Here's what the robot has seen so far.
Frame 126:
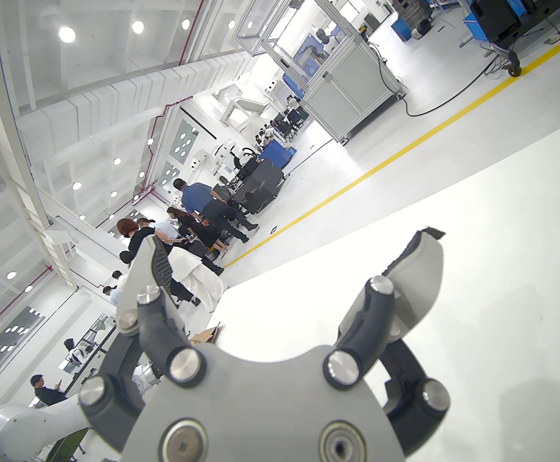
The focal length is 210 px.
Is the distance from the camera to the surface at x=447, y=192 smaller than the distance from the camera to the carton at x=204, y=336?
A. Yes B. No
A
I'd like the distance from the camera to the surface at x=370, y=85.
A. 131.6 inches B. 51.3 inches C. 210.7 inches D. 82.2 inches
D
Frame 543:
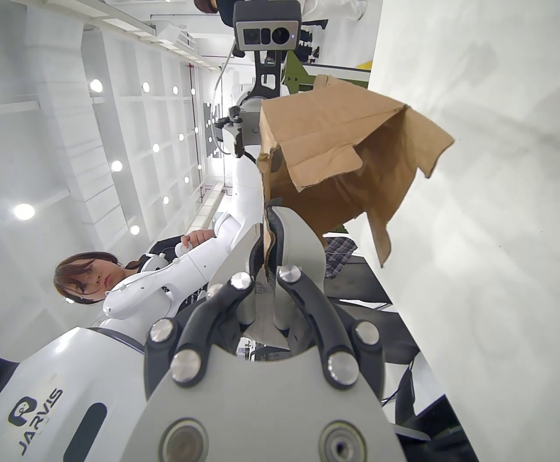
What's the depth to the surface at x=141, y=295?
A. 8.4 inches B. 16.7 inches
B
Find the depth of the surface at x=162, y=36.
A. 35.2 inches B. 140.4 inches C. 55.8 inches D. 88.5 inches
B
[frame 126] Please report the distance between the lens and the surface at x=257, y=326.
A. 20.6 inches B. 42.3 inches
A
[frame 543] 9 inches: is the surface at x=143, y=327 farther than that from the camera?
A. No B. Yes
B
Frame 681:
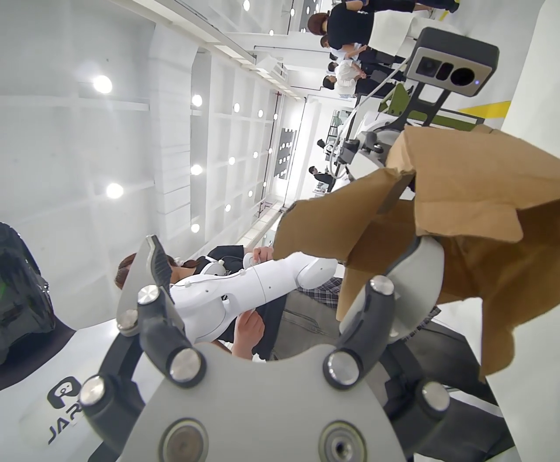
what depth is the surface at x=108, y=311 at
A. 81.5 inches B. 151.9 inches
B
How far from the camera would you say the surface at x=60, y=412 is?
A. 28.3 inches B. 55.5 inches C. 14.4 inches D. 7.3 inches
D
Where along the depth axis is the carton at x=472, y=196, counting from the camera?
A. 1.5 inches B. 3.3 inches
B
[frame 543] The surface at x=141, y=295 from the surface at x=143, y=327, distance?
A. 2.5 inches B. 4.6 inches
A
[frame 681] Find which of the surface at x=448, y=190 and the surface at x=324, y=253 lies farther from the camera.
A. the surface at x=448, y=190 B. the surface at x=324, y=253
B
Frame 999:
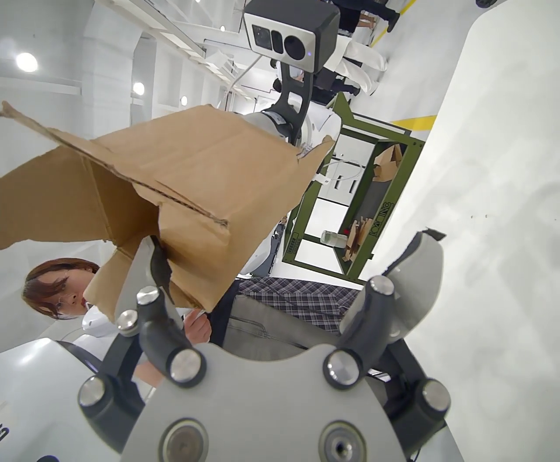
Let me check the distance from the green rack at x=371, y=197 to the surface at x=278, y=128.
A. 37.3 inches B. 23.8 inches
A
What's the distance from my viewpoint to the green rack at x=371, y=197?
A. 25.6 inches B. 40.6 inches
B
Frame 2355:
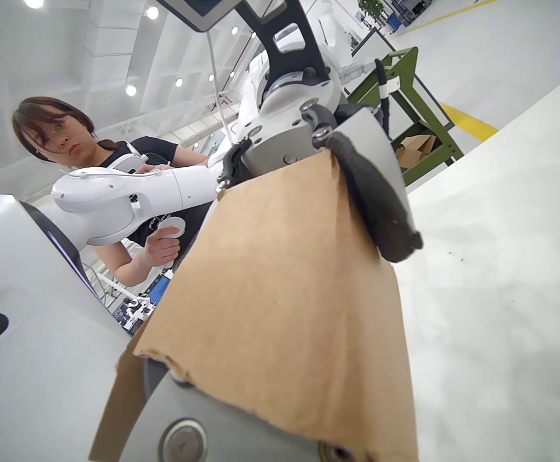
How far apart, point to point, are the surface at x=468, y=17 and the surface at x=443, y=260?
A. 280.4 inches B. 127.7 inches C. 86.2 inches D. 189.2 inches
B
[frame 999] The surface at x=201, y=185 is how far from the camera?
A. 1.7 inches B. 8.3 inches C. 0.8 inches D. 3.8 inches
D
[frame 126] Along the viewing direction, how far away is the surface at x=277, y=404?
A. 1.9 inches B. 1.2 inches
A
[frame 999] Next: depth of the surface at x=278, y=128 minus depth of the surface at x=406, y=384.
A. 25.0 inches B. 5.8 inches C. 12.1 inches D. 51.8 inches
B
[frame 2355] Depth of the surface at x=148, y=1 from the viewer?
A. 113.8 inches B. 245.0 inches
A
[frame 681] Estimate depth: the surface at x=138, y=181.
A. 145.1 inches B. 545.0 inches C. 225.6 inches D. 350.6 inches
A
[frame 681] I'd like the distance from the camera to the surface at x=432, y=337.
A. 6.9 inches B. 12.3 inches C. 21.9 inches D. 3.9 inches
C
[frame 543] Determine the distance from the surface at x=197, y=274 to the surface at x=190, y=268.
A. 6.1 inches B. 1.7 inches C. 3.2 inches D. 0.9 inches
D
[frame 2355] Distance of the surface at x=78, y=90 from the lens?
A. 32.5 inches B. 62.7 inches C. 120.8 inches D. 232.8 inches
C
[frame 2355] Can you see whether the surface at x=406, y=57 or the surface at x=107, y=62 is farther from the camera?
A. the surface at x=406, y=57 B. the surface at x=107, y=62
B
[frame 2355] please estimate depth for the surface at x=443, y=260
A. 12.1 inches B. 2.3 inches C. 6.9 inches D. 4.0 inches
A
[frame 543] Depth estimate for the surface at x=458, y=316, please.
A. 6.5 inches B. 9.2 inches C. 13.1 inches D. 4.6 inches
B
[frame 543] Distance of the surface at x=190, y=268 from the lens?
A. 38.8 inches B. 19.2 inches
B
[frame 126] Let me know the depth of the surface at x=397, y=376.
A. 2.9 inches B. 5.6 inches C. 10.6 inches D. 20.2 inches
A
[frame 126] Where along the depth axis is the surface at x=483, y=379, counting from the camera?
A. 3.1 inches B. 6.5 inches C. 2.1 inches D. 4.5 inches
B
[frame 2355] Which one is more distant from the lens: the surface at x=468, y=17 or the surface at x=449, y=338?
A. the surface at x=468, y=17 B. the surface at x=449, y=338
A
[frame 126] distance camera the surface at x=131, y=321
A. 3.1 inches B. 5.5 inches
A
